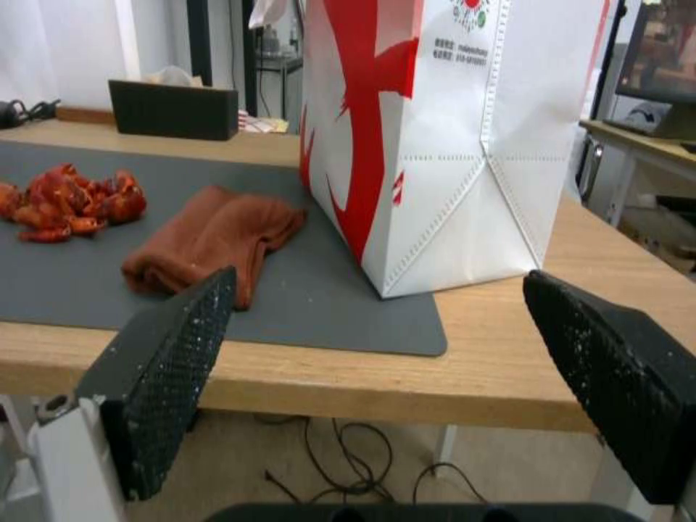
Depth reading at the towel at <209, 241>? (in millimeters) 318
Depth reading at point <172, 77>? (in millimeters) 715
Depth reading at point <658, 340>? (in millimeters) 84
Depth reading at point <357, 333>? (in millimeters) 286
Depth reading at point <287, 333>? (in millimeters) 279
